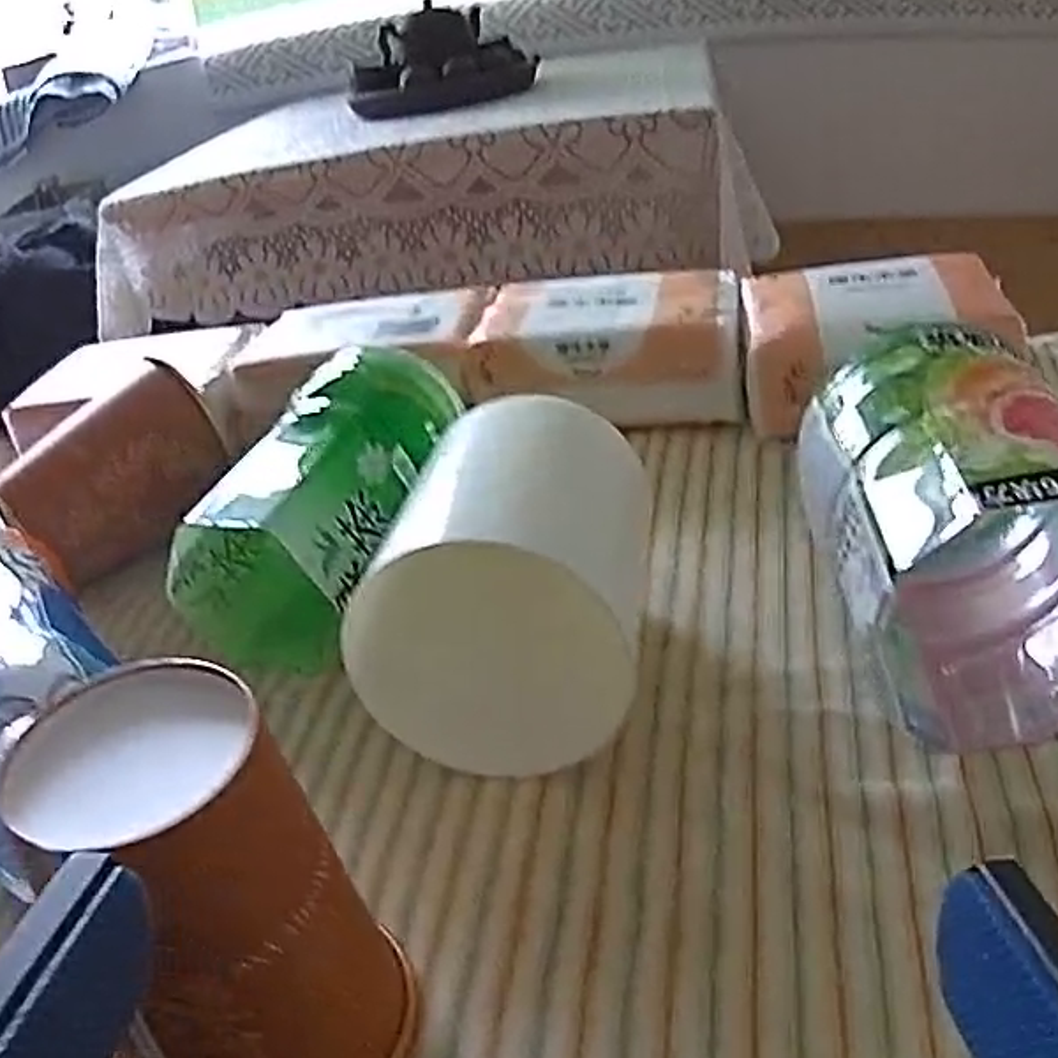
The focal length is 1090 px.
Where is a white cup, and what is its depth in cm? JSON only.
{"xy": [491, 637], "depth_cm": 26.6}
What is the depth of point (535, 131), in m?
1.050
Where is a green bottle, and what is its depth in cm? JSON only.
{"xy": [274, 549], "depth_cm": 31.5}
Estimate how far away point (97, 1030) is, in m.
0.095
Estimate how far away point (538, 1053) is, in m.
0.216
